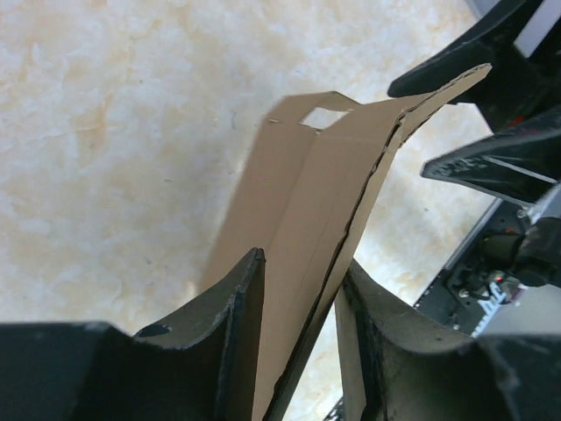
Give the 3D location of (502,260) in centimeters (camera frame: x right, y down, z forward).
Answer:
(32.8, 7.3, 53.9)

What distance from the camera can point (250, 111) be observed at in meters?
0.46

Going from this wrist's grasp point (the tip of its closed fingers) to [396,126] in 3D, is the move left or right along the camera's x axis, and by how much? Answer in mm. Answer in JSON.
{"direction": "right", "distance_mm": 32}

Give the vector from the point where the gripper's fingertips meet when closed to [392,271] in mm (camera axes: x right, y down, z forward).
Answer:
(153, 68, 384)

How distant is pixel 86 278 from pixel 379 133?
372mm

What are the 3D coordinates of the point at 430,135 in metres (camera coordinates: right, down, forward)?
(0.226, -0.112, 0.555)

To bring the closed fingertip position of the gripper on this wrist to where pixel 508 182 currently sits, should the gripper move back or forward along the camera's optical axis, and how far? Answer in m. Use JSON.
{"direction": "forward", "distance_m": 0.086}

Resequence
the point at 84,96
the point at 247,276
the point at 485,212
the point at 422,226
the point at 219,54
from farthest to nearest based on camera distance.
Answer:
the point at 485,212
the point at 422,226
the point at 219,54
the point at 84,96
the point at 247,276

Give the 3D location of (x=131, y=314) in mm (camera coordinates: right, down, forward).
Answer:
(-161, 113, 418)

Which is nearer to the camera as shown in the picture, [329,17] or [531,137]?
[531,137]

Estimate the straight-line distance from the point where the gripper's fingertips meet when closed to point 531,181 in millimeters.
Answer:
176

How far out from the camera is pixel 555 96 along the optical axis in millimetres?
229

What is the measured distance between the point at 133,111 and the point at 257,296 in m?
0.36

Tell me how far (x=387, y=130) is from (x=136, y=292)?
1.209ft

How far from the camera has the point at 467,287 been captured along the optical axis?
0.57 meters

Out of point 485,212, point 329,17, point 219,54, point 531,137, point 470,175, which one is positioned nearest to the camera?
point 531,137

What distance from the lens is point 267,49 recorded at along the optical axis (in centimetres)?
46.6

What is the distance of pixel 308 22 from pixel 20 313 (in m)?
0.46

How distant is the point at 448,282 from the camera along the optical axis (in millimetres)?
559

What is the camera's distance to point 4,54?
376 mm

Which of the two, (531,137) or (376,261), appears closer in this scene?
(531,137)

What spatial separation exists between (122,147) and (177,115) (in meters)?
0.07

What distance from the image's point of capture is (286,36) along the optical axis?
1.555 ft

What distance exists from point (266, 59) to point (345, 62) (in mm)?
113

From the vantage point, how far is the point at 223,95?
0.45 metres

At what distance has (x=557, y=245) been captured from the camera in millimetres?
453

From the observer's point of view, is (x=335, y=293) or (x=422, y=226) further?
(x=422, y=226)
